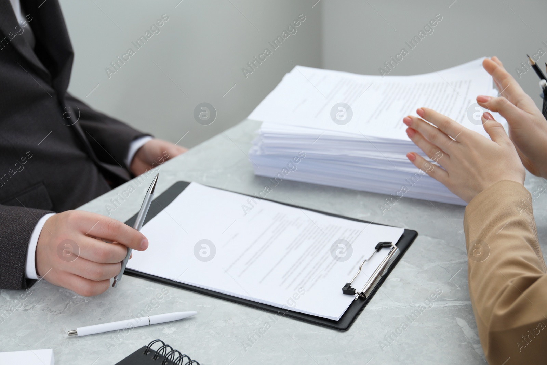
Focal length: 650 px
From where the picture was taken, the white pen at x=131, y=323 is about 0.665 m away.
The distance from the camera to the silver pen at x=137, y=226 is 0.724 m.
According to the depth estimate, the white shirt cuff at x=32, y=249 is 0.741 m from the camera.
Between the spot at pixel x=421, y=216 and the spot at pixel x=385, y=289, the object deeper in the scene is the spot at pixel x=421, y=216.
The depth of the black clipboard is 0.659 m.
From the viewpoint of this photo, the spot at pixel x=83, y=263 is 0.699 m away.
